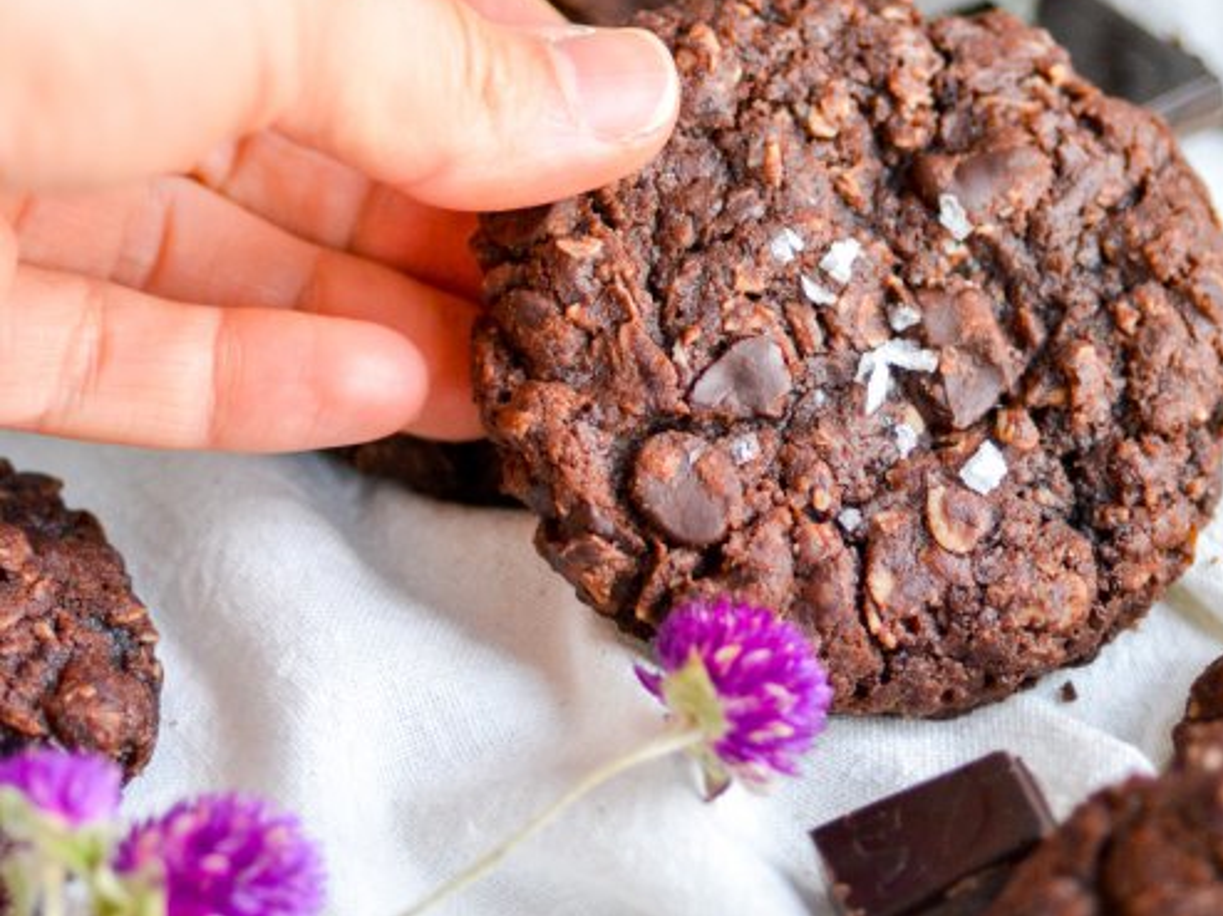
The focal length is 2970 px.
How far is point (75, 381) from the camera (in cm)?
31.7
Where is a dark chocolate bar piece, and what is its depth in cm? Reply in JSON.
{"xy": [1134, 60], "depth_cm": 36.2}
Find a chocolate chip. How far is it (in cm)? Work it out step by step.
Location: (968, 351)
Opposite edges: (951, 291), (986, 413)
Size in pixels = sqrt((986 - 951)^2 + (413 - 291)^2) = 127 px
True size: about 1.3 cm
Depth = focal length * true size / size in pixels = 2970 * 1.3 / 127 = 30.4 cm
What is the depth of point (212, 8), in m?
0.267
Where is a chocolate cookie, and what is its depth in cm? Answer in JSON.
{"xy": [876, 348], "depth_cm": 30.3}
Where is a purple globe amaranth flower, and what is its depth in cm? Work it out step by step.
Location: (740, 688)
Opposite edges: (673, 611), (800, 755)
Size in pixels = sqrt((800 - 673)^2 + (755 - 611)^2) = 192 px
True size: about 1.8 cm
Depth = focal length * true size / size in pixels = 2970 * 1.8 / 192 = 27.8 cm
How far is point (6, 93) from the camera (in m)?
0.265
